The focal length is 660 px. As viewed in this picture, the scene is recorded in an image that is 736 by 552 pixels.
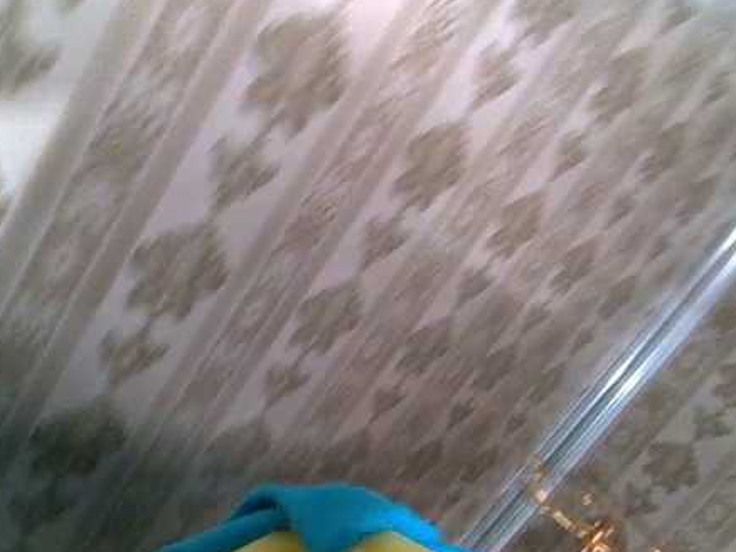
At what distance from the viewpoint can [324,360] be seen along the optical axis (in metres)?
0.522

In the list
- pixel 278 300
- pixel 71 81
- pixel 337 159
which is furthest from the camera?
pixel 278 300

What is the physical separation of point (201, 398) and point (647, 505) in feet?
2.200

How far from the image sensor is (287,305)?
0.459 m

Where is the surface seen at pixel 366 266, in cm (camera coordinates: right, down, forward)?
(-0.2, -0.6, 48.8)

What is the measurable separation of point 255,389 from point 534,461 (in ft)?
1.901

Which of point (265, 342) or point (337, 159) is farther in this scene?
point (265, 342)

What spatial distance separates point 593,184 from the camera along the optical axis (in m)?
0.618

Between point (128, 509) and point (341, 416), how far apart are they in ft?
0.647

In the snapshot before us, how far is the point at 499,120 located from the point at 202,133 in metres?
0.233

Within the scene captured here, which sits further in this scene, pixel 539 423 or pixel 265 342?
pixel 539 423

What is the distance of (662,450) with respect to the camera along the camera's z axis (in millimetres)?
873

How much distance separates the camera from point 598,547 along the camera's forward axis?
77.0 centimetres

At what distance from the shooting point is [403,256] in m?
0.509

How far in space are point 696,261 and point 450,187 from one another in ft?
1.723

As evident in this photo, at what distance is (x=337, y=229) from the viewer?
0.449 meters

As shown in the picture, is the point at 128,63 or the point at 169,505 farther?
the point at 169,505

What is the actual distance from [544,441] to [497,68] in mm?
626

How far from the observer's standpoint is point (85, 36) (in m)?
0.284

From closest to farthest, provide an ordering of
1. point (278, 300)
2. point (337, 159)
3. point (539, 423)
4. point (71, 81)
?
point (71, 81), point (337, 159), point (278, 300), point (539, 423)

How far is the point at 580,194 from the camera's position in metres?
0.615

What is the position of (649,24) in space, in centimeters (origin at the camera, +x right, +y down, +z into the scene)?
(21.6, -19.3, 53.4)

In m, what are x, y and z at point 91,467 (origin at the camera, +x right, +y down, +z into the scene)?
(-0.189, 0.130, 0.427)
